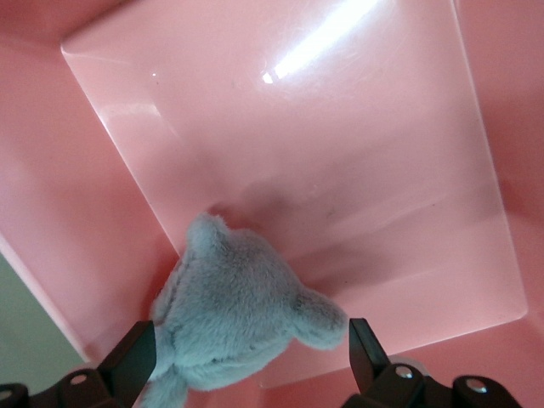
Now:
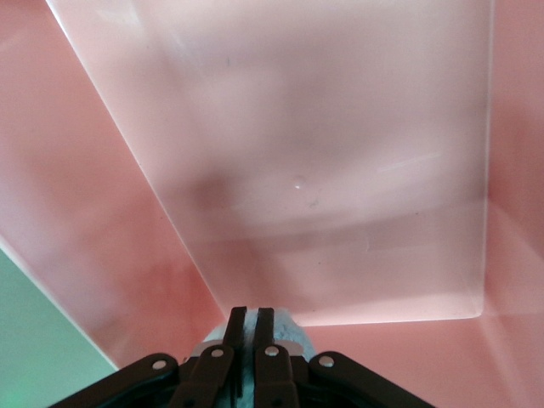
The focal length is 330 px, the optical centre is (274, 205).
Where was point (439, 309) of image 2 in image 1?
[481, 315]
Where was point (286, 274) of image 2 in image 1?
hidden
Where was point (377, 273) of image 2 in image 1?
[408, 282]
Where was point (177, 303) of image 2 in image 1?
hidden
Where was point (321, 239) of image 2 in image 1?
[343, 253]
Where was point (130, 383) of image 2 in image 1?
on the gripper
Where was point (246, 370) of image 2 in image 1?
on the gripper
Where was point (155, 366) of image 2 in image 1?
on the gripper
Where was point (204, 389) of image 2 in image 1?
on the gripper
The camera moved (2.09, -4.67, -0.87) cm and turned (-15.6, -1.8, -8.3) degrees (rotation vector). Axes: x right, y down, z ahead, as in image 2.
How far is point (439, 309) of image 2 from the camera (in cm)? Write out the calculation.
Same point in image 1: (481, 315)
Lens distortion: small
Corrected for the turn = (481, 315) rotated by (15.6, 1.8, 8.3) degrees = (471, 250)
Disparity in y = 250 - 309 = -59 px
Pixels from centre = 250 - 205 = 45 px
Depth = (focal length · move down - pixels from centre · move ahead) / disparity = (330 · (-4.67) - 45 · (-0.87)) / (-59) = (-1541.1 - (-39.15)) / (-59) = -1501.95 / (-59) = 25.5 cm
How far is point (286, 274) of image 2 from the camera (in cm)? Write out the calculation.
Same point in image 1: hidden, so can't triangulate
Depth ≈ 26.8 cm
